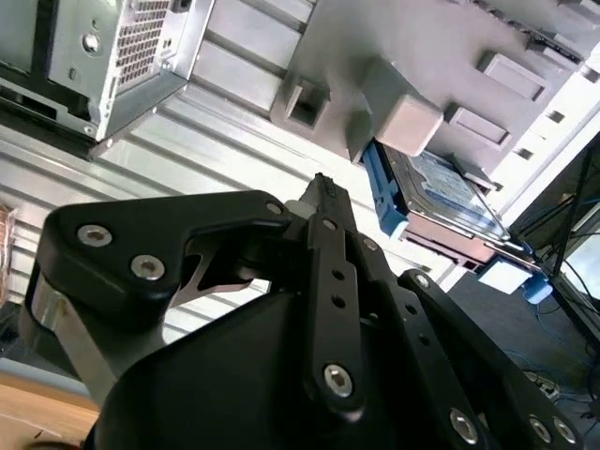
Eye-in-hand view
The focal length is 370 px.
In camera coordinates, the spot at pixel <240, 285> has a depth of 11.0 cm.
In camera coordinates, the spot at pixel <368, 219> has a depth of 39.0 cm.
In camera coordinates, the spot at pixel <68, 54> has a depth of 16.1 cm.
